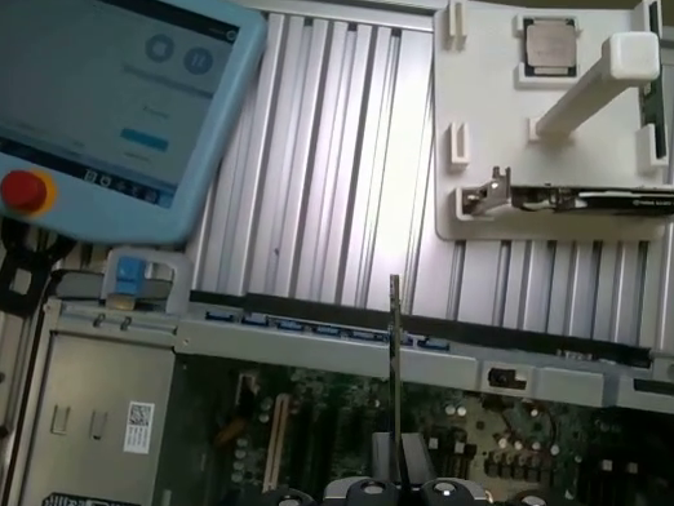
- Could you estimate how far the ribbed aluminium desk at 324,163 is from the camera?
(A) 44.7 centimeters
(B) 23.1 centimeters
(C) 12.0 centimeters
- (A)
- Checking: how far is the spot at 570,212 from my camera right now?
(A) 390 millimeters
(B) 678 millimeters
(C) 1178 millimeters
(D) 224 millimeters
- (A)
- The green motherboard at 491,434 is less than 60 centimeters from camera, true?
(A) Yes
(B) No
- (A)
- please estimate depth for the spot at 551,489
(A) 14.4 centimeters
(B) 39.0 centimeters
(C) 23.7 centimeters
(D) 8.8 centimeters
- (B)
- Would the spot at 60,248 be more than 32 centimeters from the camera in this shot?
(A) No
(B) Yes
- (B)
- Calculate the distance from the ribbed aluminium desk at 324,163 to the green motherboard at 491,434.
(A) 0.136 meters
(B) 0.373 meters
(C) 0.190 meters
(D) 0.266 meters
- (D)
